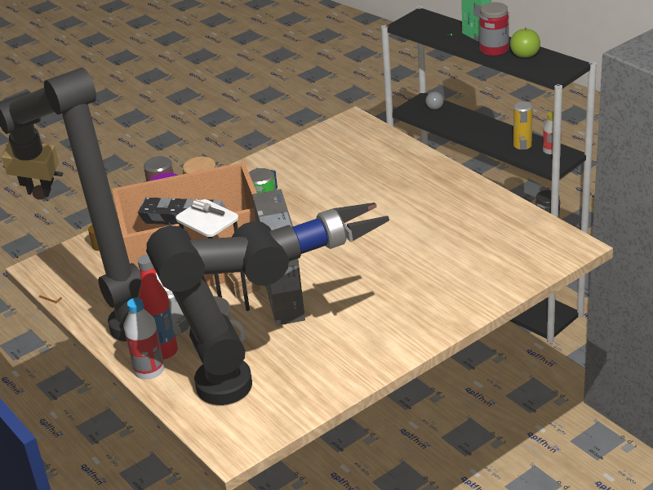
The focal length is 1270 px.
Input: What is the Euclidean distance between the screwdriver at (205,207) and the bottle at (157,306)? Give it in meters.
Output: About 0.22 m.
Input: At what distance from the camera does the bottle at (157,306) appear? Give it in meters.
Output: About 2.50 m.
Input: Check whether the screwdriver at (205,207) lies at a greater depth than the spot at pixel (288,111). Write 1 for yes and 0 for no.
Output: 0
